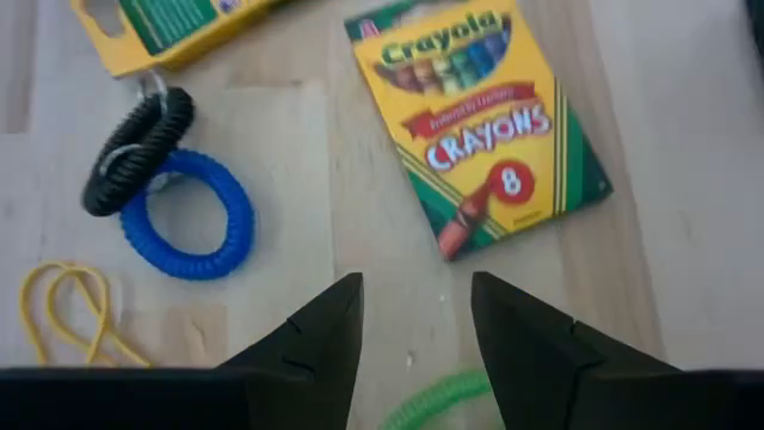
Question: Quick one: lateral offset from the jaws to the crayon box located at column 505, row 171 (mm)?
Answer: 36 mm to the right to line up with the crayon box located at column 505, row 171.

Question: Is the blue coil located at column 186, row 266 on the gripper's line, within 40 mm? Yes or no?
Answer: no

Question: Based on the wrist camera, what up or down move of the end effector aligns it with the crayon box located at column 505, row 171 (mm)?
Answer: Should be 22 mm up.

Question: What is the projected distance from the fingertips to the blue coil located at column 186, row 266 along the approach direction (mm)?
Answer: That'd be 35 mm.

Question: How far is the crayon box located at column 505, row 171 beyond where the jaws currently end, along the gripper axis (mm)?
Answer: Estimated 48 mm.

